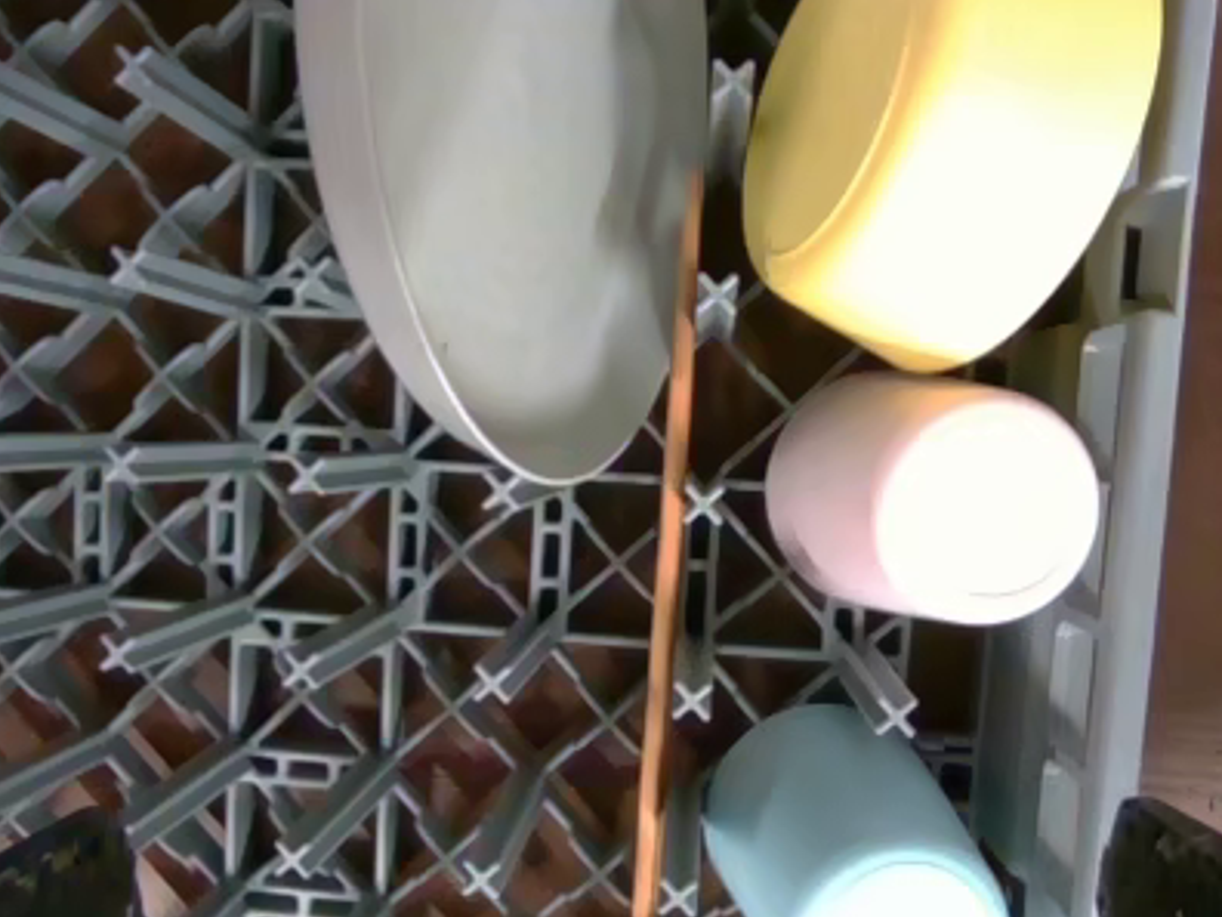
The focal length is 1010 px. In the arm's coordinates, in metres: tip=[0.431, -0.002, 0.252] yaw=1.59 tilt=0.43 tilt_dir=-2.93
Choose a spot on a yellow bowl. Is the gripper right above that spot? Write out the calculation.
Yellow bowl: at (955, 97)
Spot straight below the gripper: (682, 597)
Error right in the image ≈ 0.057 m
Error up in the image ≈ 0.114 m
Image right, in the arm's axes = (cos(yaw), sin(yaw)) = (cos(1.59), sin(1.59)) = (-0.019, 1.000)
Image up, in the arm's axes = (-sin(yaw), cos(yaw)) = (-1.000, -0.019)
Move = error right × image right + error up × image up = 0.057 × (-0.019, 1.000) + 0.114 × (-1.000, -0.019) = (-0.115, 0.055) m
Goal = tip + move = (0.431, -0.002) + (-0.115, 0.055) = (0.316, 0.053) m
Distance to move = √((-0.115)² + 0.055²) = 0.127 m
Lined up (within 0.02 m)? 0.127 ≥ 0.02, so no
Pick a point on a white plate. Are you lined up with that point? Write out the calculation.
White plate: at (504, 60)
Spot straight below the gripper: (682, 597)
Error right in the image ≈ -0.040 m
Error up in the image ≈ 0.130 m
Image right, in the arm's axes = (cos(yaw), sin(yaw)) = (cos(1.59), sin(1.59)) = (-0.019, 1.000)
Image up, in the arm's axes = (-sin(yaw), cos(yaw)) = (-1.000, -0.019)
Move = error right × image right + error up × image up = -0.040 × (-0.019, 1.000) + 0.130 × (-1.000, -0.019) = (-0.129, -0.042) m
Goal = tip + move = (0.431, -0.002) + (-0.129, -0.042) = (0.302, -0.044) m
Distance to move = √((-0.129)² + (-0.042)²) = 0.136 m
Lined up (within 0.02 m)? 0.136 ≥ 0.02, so no
